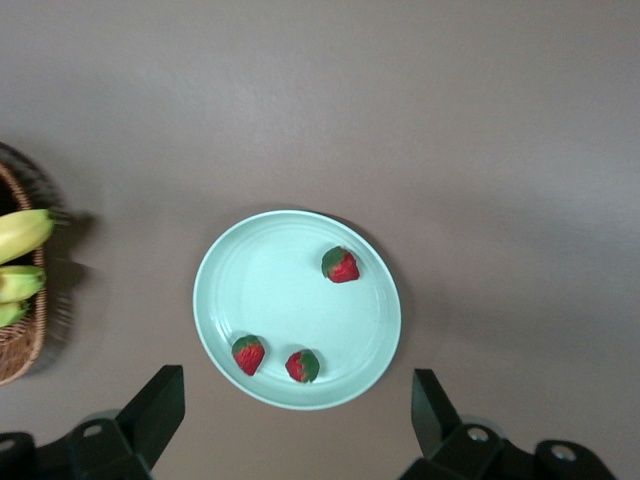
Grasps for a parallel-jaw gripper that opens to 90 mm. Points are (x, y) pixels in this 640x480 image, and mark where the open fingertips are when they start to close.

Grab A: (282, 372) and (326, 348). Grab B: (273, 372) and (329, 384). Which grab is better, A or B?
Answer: A

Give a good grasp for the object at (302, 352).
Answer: [[276, 354], [332, 368]]

